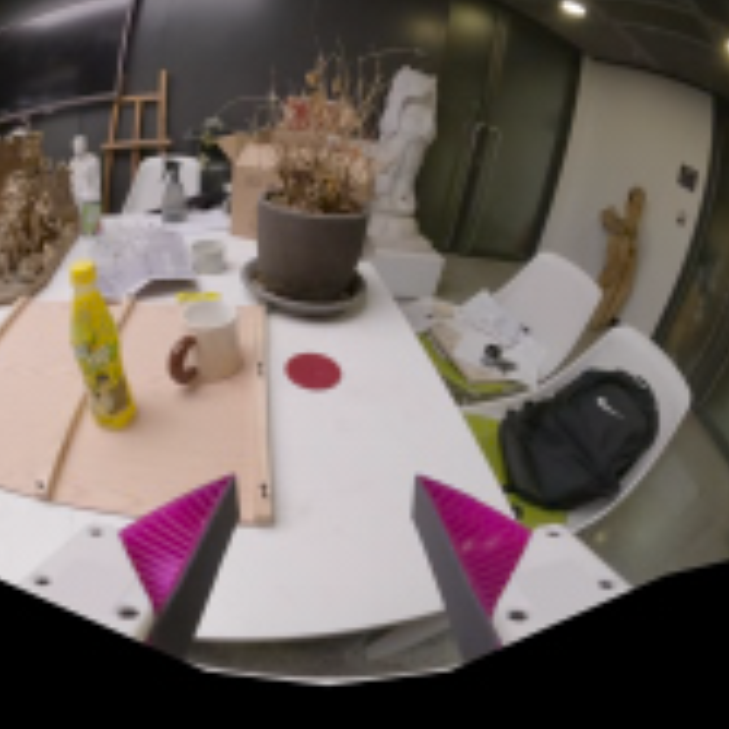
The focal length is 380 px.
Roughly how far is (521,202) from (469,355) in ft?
9.737

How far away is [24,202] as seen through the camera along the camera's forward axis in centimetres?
57.8

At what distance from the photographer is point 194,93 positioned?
1.885 meters

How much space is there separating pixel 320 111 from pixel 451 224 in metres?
2.941

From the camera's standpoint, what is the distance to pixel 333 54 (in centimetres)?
199.9

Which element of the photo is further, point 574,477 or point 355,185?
point 574,477

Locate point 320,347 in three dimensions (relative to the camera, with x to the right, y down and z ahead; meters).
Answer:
(-0.077, -0.031, 0.678)

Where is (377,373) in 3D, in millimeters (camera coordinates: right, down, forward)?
(23, 15, 649)

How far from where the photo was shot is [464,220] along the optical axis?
3350mm

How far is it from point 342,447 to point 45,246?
2.899ft

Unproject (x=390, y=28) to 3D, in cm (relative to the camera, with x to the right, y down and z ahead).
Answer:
(27.1, -242.1, 194.8)

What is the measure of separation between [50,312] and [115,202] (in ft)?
7.496

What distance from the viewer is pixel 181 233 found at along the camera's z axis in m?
0.981

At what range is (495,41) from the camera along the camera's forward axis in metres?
2.233

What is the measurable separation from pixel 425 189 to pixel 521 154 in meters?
1.125

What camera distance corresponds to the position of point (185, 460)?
424 millimetres

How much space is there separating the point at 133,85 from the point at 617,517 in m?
3.904

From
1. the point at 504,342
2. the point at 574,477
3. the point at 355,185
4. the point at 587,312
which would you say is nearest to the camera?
the point at 355,185

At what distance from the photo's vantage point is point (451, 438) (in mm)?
560

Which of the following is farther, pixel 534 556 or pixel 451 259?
pixel 451 259

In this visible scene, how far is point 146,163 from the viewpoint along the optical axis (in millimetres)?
1591

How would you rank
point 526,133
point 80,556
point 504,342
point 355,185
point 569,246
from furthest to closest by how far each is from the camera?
point 569,246, point 526,133, point 504,342, point 355,185, point 80,556

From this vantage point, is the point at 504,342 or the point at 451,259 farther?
the point at 451,259
